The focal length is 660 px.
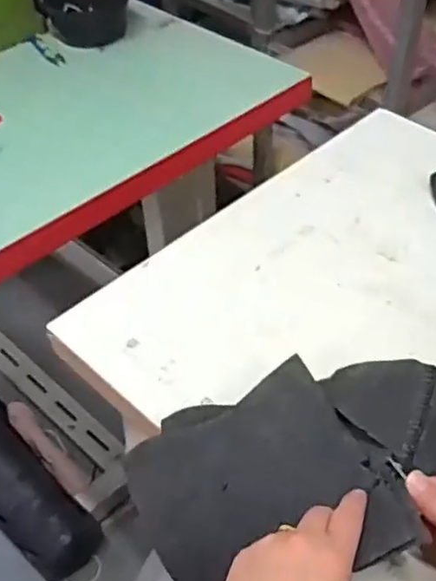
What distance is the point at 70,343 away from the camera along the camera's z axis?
0.615 metres

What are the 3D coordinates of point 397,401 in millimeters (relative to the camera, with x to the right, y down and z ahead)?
(135, 83, 487)

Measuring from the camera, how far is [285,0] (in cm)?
135.5

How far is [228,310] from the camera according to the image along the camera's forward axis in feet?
2.102

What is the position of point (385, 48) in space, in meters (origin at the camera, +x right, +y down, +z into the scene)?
(0.292, -0.417, 1.174)

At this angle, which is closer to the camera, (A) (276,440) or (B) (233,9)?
(A) (276,440)

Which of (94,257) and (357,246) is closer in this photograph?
(357,246)

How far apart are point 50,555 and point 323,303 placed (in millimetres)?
745

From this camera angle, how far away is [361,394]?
1.674ft

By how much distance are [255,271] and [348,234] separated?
0.109 m

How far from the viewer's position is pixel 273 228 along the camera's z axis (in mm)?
713

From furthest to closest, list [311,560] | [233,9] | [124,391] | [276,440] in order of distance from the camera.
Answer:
1. [233,9]
2. [124,391]
3. [276,440]
4. [311,560]

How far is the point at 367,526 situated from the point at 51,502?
865 mm

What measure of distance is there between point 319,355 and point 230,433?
0.131 m

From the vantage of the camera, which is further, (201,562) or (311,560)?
(201,562)

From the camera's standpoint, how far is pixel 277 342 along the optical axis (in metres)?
0.611

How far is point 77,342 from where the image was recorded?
61.7cm

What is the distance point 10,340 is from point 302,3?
947mm

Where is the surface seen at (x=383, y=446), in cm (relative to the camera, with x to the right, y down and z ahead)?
(12.0, 11.3, 46.7)

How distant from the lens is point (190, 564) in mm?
498

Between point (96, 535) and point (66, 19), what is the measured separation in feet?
2.802

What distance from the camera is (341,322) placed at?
627 millimetres

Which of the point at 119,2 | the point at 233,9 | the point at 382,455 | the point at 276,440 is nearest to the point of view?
the point at 382,455
